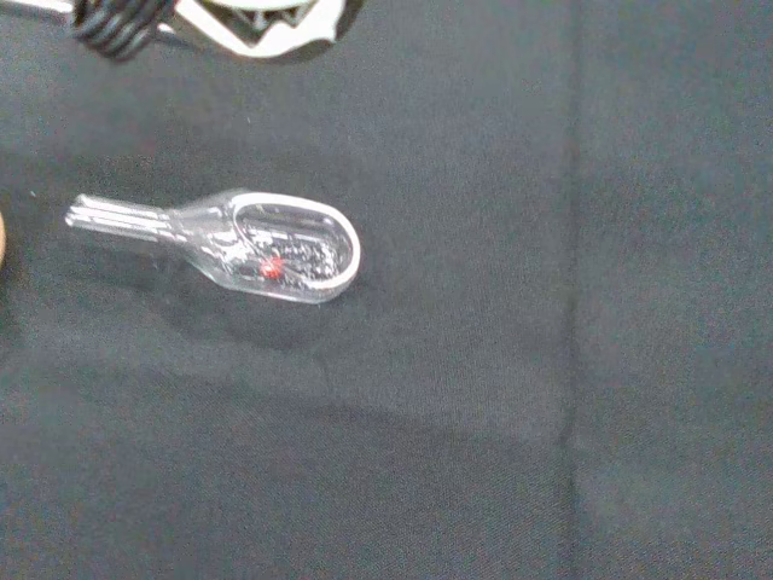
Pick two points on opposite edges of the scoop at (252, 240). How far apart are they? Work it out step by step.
Real span ≈ 10.8 cm
Edge pixels: (70, 205), (360, 262)
Span in the image = √((360 − 70)² + (262 − 205)²) = 296 px
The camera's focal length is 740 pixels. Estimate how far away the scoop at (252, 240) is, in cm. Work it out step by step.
Distance = focal length × real span / span in the image = 740 × 10.8 / 296 = 27.0 cm
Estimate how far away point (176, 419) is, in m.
0.249
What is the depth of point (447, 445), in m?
0.253
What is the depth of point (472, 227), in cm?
29.7
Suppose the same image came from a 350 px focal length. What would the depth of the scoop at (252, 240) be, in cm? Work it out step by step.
Distance = focal length × real span / span in the image = 350 × 10.8 / 296 = 12.8 cm
